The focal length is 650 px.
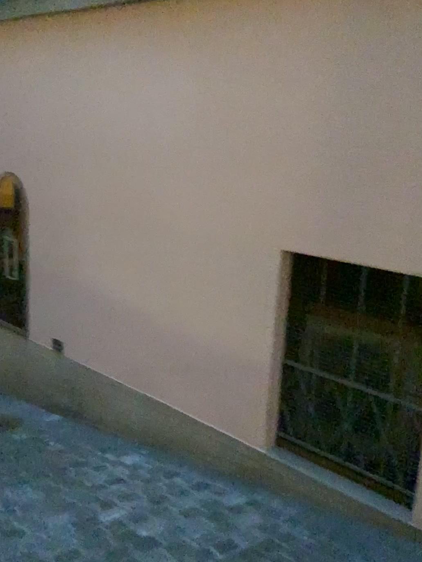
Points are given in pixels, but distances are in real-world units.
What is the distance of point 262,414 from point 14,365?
91.9 inches

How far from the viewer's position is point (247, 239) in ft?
9.64

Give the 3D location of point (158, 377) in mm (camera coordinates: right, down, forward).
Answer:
(-282, 520, 3496)

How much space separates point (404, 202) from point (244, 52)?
3.35 ft

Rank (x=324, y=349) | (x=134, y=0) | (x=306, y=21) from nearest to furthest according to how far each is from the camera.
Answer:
1. (x=306, y=21)
2. (x=324, y=349)
3. (x=134, y=0)

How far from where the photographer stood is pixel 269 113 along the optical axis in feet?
9.10

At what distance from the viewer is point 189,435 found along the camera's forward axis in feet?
11.0

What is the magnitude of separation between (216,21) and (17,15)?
1.73 m

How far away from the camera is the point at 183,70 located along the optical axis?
3.13 meters

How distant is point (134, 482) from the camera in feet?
10.1

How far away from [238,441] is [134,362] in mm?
831

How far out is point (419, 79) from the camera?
7.47 ft

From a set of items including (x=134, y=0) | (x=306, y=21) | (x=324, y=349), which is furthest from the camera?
(x=134, y=0)

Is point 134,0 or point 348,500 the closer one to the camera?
point 348,500

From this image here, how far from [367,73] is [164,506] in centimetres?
196

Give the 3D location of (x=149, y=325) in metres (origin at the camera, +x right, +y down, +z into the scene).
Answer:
(-0.33, 0.24, 3.50)

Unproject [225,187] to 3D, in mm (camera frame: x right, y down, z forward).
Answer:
(70, -429, 2991)

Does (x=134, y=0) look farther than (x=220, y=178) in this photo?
Yes

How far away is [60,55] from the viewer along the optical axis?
3854 millimetres

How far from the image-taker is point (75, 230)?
3.90 metres

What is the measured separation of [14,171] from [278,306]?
2.33 metres

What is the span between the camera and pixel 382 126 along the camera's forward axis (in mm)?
2395
